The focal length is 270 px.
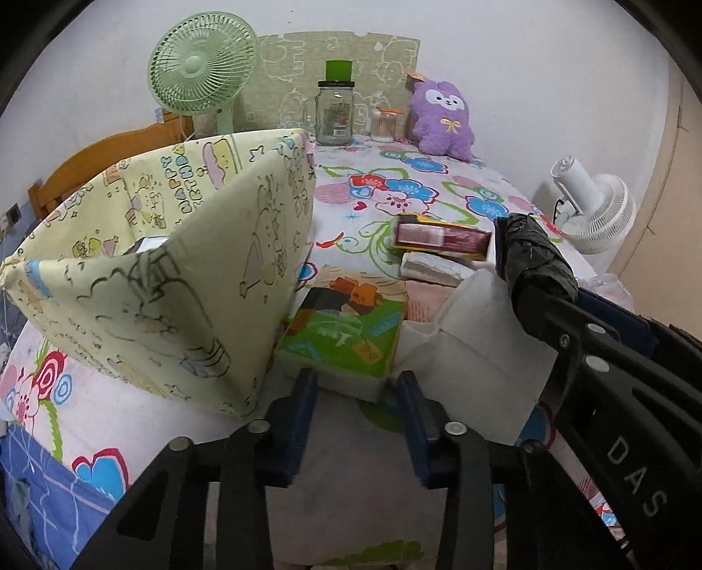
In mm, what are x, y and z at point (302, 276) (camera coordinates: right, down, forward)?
(-38, -22, 196)

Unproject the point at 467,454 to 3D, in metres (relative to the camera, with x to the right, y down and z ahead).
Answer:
(0.032, 0.041, 0.063)

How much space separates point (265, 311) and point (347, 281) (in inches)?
2.25

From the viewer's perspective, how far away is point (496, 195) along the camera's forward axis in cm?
35.4

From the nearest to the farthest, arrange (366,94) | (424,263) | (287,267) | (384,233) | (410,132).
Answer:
1. (287,267)
2. (424,263)
3. (384,233)
4. (366,94)
5. (410,132)

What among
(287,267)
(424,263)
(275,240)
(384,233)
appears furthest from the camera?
(384,233)

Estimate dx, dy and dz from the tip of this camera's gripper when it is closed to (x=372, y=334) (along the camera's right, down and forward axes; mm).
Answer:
(10, -21, 2)

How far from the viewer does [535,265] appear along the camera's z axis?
10.8 centimetres

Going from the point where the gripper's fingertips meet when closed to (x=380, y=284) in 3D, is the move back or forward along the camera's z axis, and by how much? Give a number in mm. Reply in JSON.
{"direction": "forward", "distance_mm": 30}

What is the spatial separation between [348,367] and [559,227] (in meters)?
0.798

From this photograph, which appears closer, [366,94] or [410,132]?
[366,94]

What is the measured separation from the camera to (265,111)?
515 millimetres

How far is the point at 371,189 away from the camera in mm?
309

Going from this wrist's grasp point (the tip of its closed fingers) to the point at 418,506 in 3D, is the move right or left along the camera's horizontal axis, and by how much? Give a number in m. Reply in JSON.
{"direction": "right", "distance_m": 0.030}

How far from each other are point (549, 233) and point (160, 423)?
0.448m

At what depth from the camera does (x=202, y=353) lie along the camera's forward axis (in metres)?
0.075

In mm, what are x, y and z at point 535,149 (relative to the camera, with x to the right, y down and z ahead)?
(541, -469, 565)

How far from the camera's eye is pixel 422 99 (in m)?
0.444

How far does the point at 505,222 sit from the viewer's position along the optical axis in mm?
142

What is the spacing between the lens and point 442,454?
69 millimetres

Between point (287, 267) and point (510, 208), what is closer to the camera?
point (287, 267)

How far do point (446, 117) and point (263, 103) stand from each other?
43.5cm

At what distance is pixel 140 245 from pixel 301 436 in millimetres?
262

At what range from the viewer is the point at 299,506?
0.094 metres

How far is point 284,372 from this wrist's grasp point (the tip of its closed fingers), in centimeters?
3.6

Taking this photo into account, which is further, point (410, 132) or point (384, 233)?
point (410, 132)

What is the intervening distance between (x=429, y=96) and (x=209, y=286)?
617 mm
